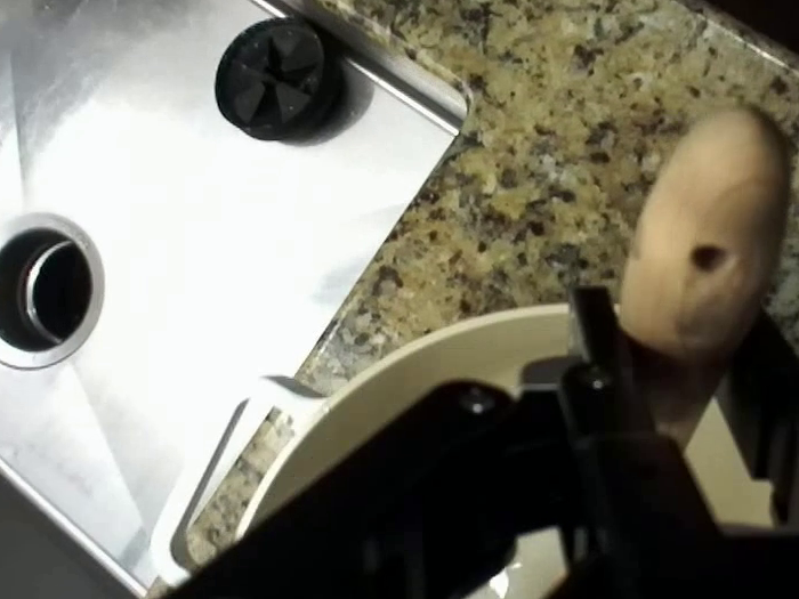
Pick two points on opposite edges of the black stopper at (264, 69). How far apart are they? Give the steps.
Physical size ≈ 8.7 cm
Endpoints: (228, 45), (332, 114)
Apparent size = √((332 - 228)² + (114 - 45)²) = 125 px
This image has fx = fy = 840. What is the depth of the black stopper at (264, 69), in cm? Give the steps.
Distance = focal length × physical size / apparent size = 840 × 8.7 / 125 = 58.5 cm
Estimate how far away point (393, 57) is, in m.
0.44
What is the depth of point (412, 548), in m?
0.11
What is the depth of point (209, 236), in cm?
58.5
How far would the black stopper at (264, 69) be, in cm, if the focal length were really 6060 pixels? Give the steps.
Distance = focal length × physical size / apparent size = 6060 × 8.7 / 125 = 421.8 cm
